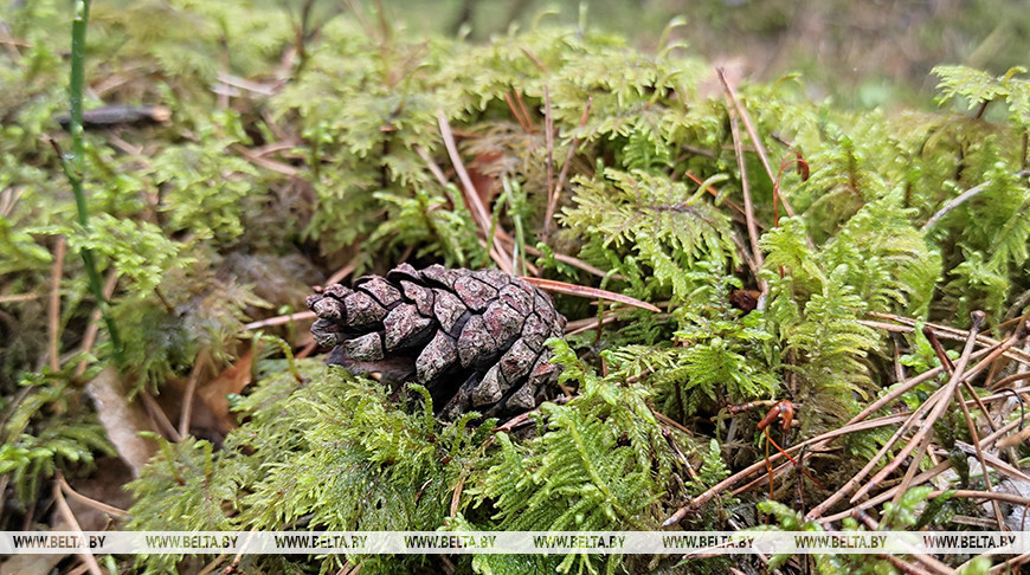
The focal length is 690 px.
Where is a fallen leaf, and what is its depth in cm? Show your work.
Location: (122, 419)
Edges: (101, 372), (142, 466)
Apparent span = sqrt((142 - 101)**2 + (466 - 372)**2) = 103 px
Real span ~ 2.0 cm
Distance = focal length * real span / apparent span = 690 * 2.0 / 103 = 13.4 cm
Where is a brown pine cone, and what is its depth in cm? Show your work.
Location: (446, 335)
Edges: (309, 307), (558, 368)
Apparent span = sqrt((558 - 309)**2 + (368 - 307)**2) = 256 px
Real span ~ 4.3 cm
Distance = focal length * real span / apparent span = 690 * 4.3 / 256 = 11.6 cm
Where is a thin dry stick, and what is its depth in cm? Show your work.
Location: (778, 457)
Edges: (662, 523), (906, 414)
Apparent span = sqrt((906 - 662)**2 + (523 - 414)**2) = 267 px
Real span ~ 4.0 cm
Distance = focal length * real span / apparent span = 690 * 4.0 / 267 = 10.3 cm
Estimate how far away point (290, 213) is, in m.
0.159
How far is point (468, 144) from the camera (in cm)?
16.2
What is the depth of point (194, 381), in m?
0.138
